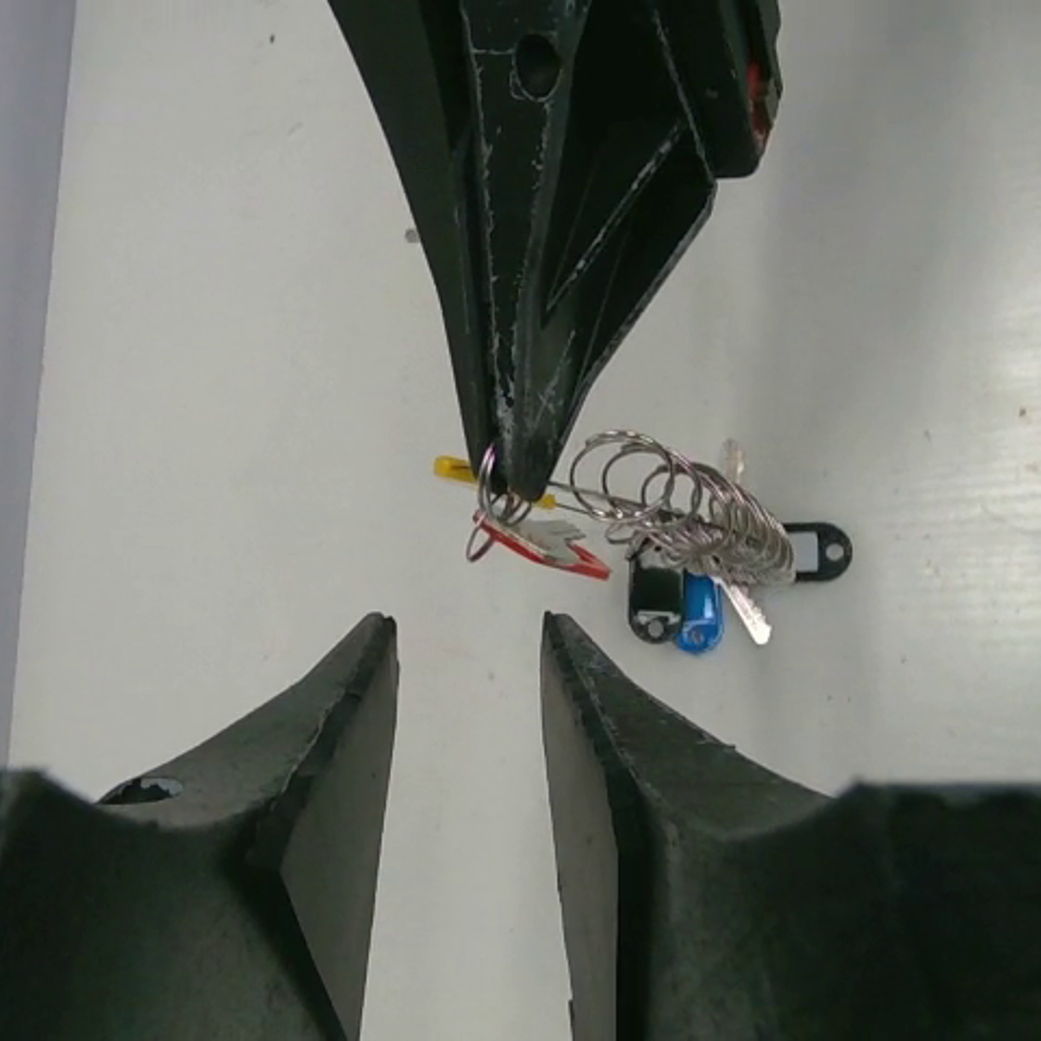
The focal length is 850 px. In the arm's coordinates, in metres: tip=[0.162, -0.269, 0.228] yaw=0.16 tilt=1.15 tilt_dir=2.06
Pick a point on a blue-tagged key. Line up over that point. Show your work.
Blue-tagged key: at (703, 623)
Going straight down, the gripper lands at: (802, 654)
Gap right in the picture ≈ -0.033 m
Gap up in the picture ≈ 0.012 m
Picture right, in the arm's axes = (cos(yaw), sin(yaw)) = (cos(0.16), sin(0.16)) = (0.987, 0.159)
Picture up, in the arm's axes = (-sin(yaw), cos(yaw)) = (-0.159, 0.987)
Move = gap right × picture right + gap up × picture up = -0.033 × (0.987, 0.159) + 0.012 × (-0.159, 0.987) = (-0.034, 0.007) m
Target = tip + move = (0.162, -0.269) + (-0.034, 0.007) = (0.128, -0.262) m
Distance to move = √((-0.034)² + 0.007²) = 0.035 m
Lined up already (within 0.02 m)? 0.035 ≥ 0.02, so no
